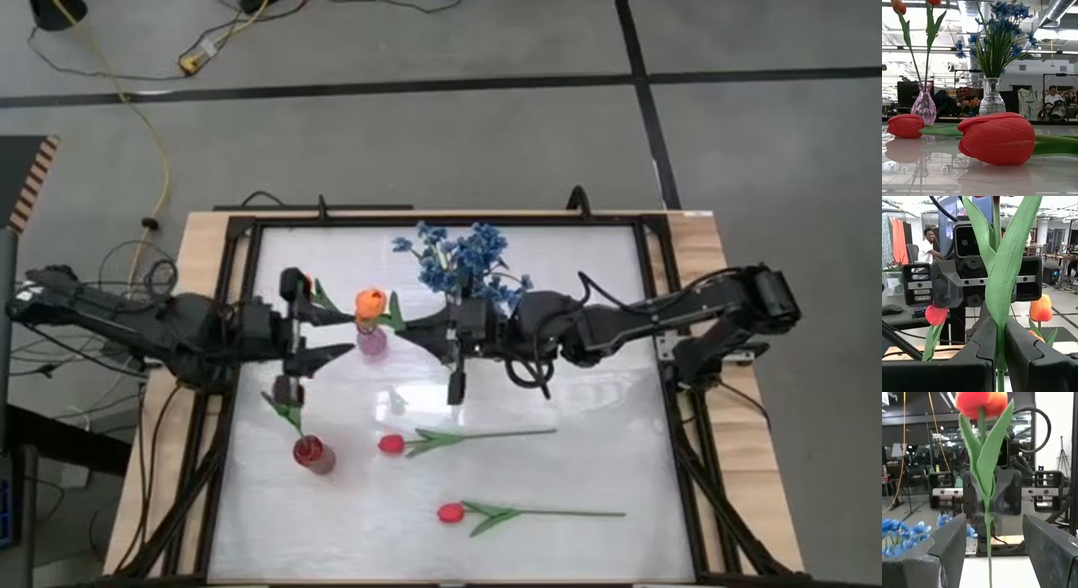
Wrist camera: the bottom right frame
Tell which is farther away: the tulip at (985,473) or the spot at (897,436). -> spot at (897,436)
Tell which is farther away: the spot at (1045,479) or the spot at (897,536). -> spot at (897,536)
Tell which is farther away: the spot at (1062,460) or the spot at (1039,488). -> spot at (1062,460)
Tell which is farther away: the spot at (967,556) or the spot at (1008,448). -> spot at (967,556)
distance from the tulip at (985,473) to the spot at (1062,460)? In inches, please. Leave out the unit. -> 202.0
